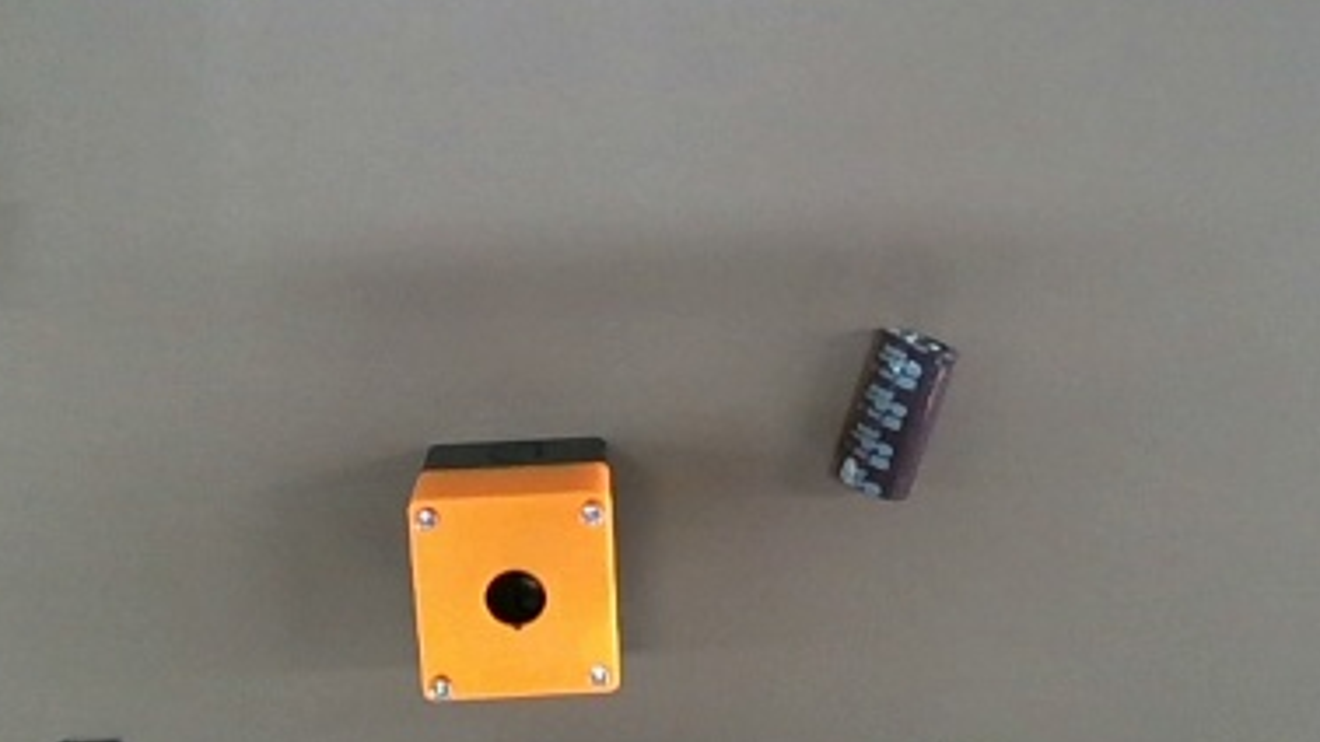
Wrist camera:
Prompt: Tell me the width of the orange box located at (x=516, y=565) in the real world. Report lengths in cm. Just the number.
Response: 7.1

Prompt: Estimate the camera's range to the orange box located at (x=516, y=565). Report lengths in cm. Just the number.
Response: 48.5

